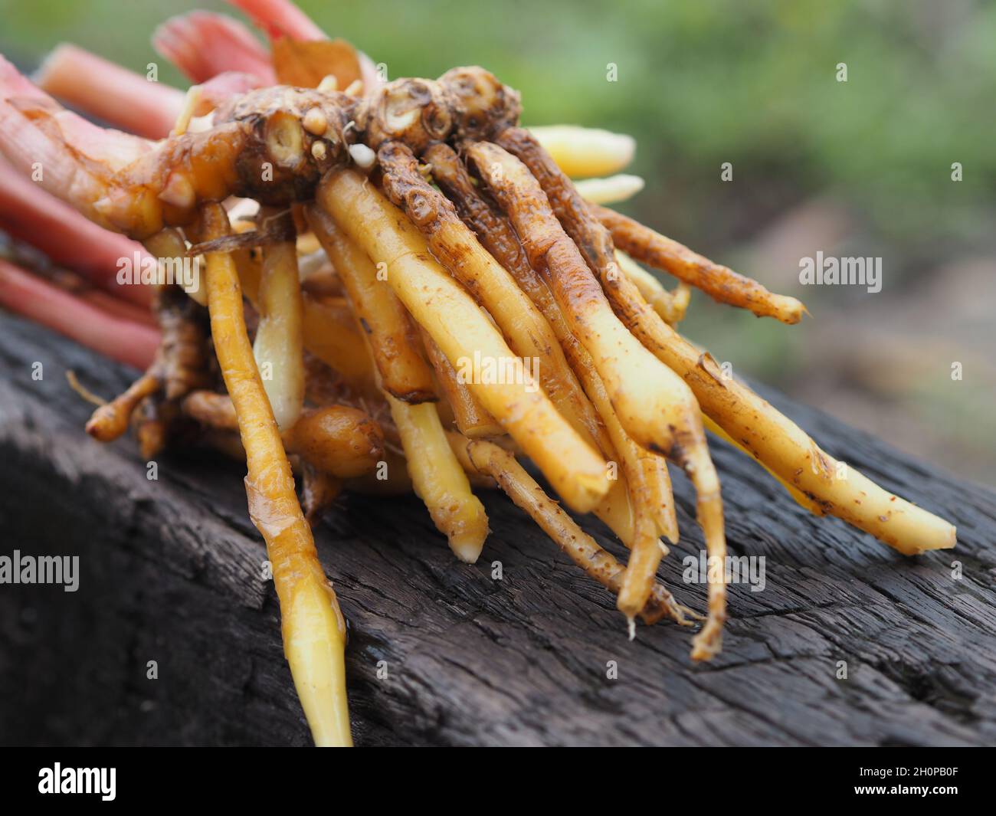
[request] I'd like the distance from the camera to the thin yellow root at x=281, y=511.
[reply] 239 millimeters.
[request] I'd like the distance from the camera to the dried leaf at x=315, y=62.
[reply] 286 millimeters.
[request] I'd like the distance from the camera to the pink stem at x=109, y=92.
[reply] 330 millimeters.
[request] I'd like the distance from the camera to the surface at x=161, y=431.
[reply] 287 millimeters.
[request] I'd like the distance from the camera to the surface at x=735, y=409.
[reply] 237 millimeters.
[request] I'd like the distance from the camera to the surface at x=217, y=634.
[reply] 263 millimeters.
